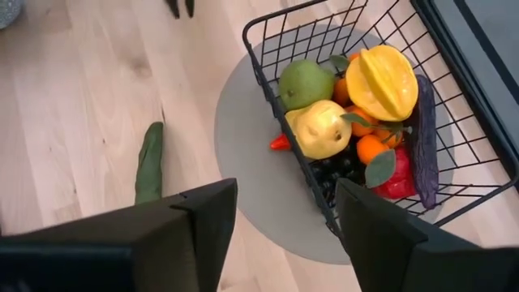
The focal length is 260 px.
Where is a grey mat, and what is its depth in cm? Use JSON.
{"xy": [243, 162], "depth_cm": 38.5}
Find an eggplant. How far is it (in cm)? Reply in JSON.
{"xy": [425, 139], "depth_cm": 31.4}
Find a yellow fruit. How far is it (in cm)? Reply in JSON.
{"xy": [381, 81], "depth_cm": 29.4}
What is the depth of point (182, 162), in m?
0.38
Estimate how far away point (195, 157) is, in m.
0.38
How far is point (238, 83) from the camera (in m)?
0.41
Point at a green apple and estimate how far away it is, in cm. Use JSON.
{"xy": [307, 83], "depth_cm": 34.1}
